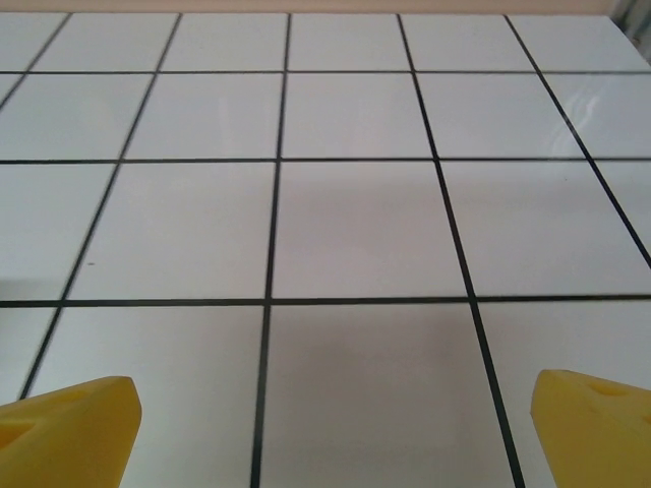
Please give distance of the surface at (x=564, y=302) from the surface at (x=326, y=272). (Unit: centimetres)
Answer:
11.9 centimetres
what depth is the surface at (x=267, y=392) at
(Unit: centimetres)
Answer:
17.0 centimetres
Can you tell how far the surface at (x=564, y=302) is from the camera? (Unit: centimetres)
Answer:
19.8 centimetres
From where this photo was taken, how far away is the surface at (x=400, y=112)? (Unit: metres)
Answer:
0.285 metres
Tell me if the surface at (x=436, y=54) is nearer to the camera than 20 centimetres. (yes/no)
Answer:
no
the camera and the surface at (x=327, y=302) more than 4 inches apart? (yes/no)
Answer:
yes
